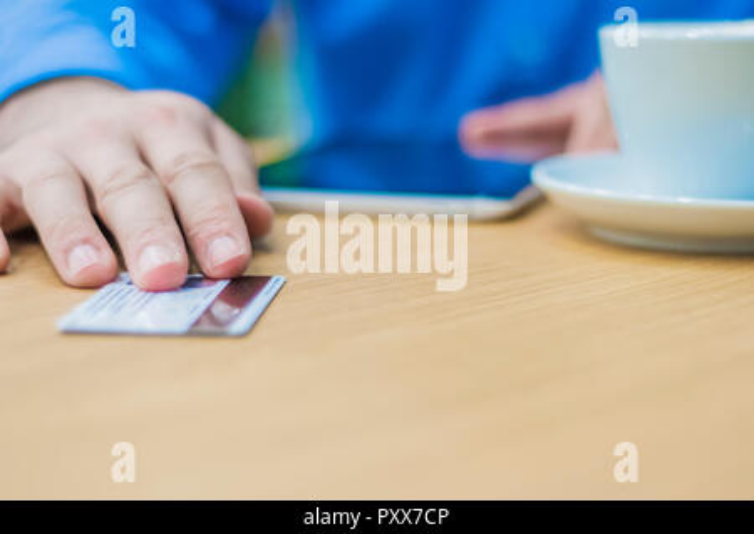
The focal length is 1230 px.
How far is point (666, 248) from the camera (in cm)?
54.7
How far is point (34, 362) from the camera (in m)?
0.423
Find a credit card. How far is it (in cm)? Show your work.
Location: (176, 308)
Edges: (59, 320), (277, 293)
Apparent size = √((277 - 59)² + (320 - 293)²) = 220 px
Real size ≈ 8.3 cm
Distance from the camera = focal length · real size / apparent size = 1230 · 8.3 / 220 = 46.4 cm
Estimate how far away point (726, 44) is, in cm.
51.9
